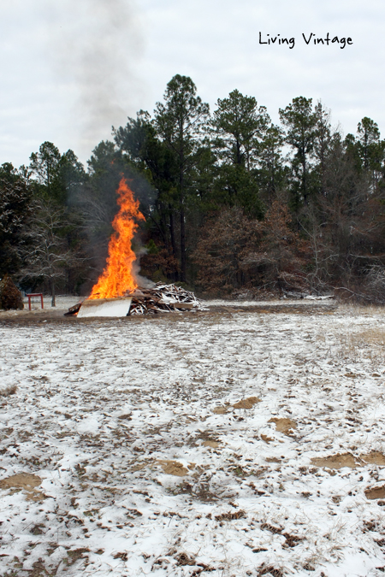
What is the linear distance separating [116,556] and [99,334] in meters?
7.63

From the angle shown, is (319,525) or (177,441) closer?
(319,525)

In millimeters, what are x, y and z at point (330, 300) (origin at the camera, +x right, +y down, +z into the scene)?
(7476, 648, 20047)

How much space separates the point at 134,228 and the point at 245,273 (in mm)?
8980

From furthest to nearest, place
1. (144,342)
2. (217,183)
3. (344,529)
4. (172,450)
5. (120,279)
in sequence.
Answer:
(217,183) > (120,279) > (144,342) > (172,450) > (344,529)

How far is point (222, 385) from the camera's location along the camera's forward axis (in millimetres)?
5125

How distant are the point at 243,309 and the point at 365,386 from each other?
38.4ft

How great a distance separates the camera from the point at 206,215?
1143 inches

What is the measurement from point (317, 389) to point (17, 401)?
3.84 m

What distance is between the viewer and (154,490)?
9.41 feet

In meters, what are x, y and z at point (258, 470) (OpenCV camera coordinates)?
(0.56, 1.53, 3.11)

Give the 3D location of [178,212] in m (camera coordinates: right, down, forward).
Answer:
(-1.03, -5.58, 27.14)

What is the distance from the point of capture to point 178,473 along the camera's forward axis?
309 centimetres

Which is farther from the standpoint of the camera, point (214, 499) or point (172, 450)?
point (172, 450)

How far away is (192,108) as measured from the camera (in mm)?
26016

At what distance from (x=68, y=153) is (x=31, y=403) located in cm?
3410

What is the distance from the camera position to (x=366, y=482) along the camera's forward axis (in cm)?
288

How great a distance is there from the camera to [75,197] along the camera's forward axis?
25281 millimetres

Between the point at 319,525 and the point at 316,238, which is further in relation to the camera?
the point at 316,238

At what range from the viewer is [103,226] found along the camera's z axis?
76.5 ft

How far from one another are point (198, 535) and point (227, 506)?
366 millimetres

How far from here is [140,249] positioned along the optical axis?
22.9 meters

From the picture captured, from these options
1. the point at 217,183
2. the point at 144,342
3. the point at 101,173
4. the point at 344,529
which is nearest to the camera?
the point at 344,529
